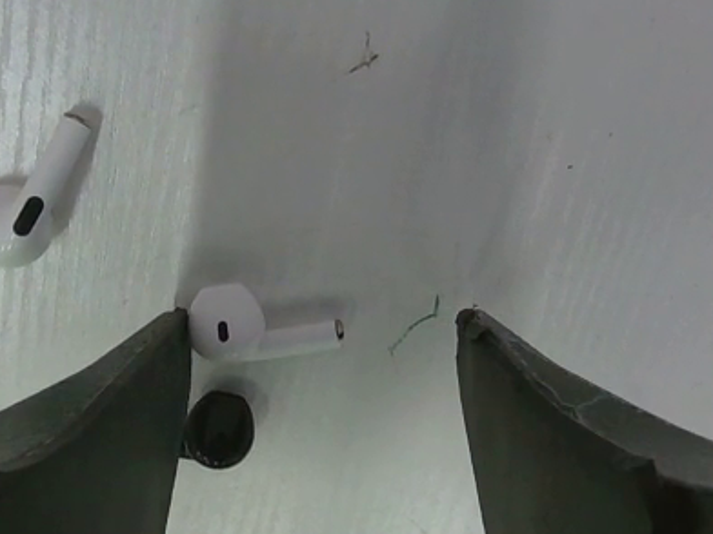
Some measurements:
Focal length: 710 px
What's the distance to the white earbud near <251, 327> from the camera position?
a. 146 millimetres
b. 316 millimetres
a. 146 millimetres
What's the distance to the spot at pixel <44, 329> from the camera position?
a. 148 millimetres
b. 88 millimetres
a. 148 millimetres
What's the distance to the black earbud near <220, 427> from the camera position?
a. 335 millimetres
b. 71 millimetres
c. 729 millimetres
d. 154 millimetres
d. 154 millimetres
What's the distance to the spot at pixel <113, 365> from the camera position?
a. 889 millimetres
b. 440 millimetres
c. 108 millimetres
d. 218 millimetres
c. 108 millimetres
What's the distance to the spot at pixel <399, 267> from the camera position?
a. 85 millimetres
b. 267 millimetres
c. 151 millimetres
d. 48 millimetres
c. 151 millimetres
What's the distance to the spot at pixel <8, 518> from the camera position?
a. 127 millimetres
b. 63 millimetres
b. 63 millimetres
